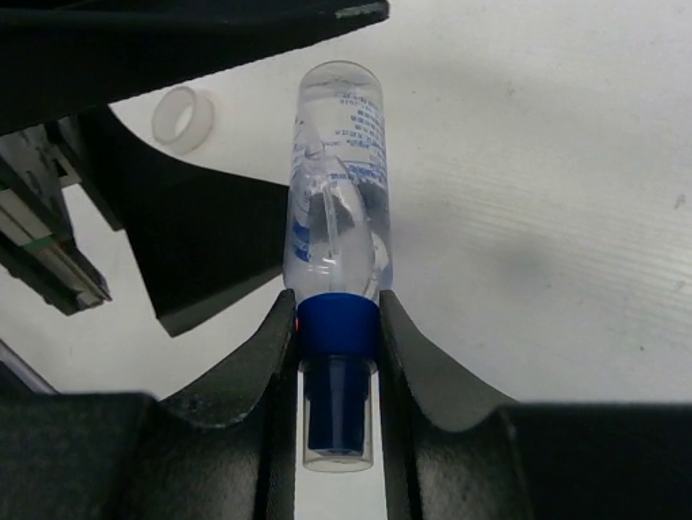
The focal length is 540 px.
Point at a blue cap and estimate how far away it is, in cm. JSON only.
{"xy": [337, 379], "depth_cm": 12.5}
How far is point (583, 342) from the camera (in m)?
0.25
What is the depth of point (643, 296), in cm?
23.7
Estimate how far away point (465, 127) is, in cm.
30.2
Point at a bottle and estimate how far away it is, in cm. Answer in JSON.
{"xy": [337, 242], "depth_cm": 14.3}
